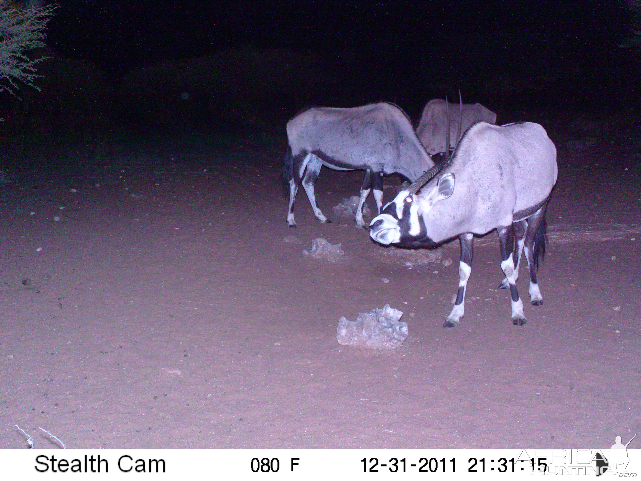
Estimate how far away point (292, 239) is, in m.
7.60
